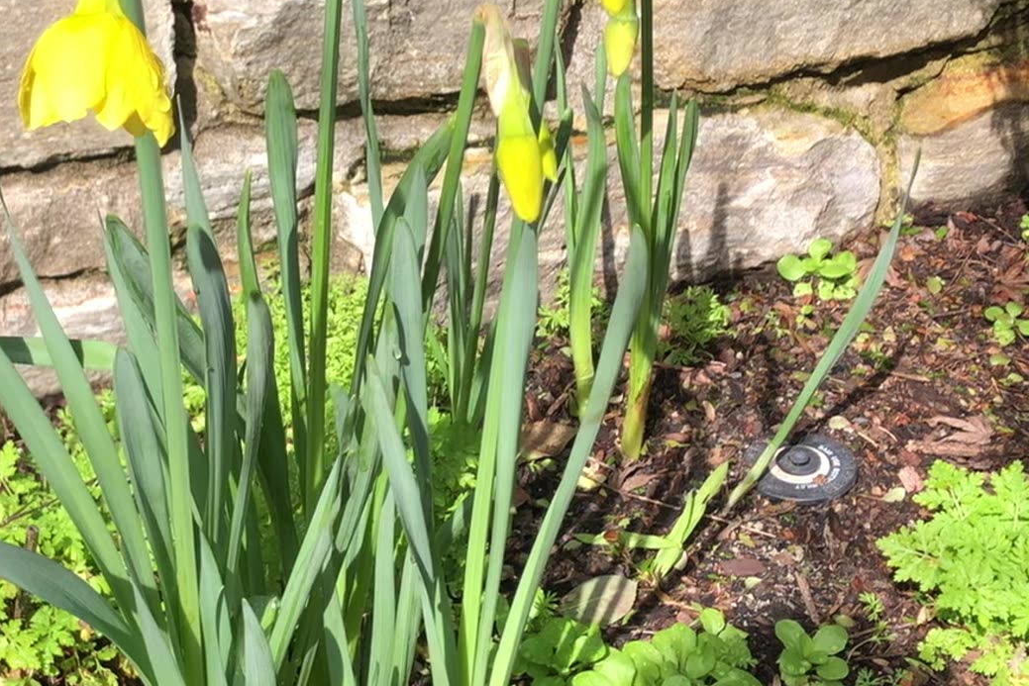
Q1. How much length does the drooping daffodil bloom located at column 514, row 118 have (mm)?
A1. 83 millimetres.

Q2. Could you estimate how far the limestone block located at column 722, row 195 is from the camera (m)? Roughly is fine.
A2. 1.21 metres.

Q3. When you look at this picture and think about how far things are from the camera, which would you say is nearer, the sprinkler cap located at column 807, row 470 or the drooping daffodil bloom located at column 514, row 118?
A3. The drooping daffodil bloom.

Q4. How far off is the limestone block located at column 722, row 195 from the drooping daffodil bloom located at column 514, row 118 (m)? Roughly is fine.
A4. 0.54 metres.

